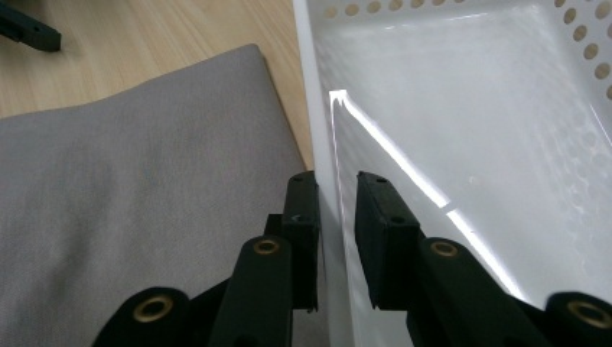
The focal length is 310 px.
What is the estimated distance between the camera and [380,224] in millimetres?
74

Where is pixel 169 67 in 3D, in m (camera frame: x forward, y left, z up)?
(0.217, 0.094, 0.073)

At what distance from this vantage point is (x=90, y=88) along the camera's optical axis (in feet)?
0.708

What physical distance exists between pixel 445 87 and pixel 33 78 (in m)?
0.281

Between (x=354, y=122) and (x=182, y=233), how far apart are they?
0.367 ft

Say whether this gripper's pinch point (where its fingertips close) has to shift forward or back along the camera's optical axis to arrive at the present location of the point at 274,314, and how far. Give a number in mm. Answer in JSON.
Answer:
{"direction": "back", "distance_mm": 61}

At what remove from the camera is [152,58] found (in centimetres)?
22.1

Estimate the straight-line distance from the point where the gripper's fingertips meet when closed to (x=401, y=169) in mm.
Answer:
76

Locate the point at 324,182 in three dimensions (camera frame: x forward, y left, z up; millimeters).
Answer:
(103, -6, -3)

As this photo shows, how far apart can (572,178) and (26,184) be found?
0.272 meters

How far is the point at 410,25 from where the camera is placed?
0.702ft

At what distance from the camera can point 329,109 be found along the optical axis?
0.190 meters

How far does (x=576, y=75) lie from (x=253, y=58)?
0.197m

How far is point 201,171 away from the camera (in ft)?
0.526

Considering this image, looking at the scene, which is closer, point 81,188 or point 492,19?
point 81,188

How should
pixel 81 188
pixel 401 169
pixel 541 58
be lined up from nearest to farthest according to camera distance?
pixel 81 188
pixel 401 169
pixel 541 58

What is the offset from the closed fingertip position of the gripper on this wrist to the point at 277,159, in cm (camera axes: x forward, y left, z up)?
(5.4, 2.3, 1.4)

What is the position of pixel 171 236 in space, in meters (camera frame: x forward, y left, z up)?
(0.148, 0.063, -0.030)

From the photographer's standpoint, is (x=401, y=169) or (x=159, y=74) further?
(x=159, y=74)

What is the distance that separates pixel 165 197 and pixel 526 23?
0.250 m

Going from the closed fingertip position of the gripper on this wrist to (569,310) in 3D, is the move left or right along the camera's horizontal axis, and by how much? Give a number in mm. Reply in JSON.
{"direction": "right", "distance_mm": 37}

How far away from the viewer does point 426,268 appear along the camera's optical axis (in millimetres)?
64

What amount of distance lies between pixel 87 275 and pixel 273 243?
0.367 ft

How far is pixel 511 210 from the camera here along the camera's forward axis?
16.2cm

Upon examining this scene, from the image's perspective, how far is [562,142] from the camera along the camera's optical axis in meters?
0.175

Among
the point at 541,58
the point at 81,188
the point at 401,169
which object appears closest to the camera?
the point at 81,188
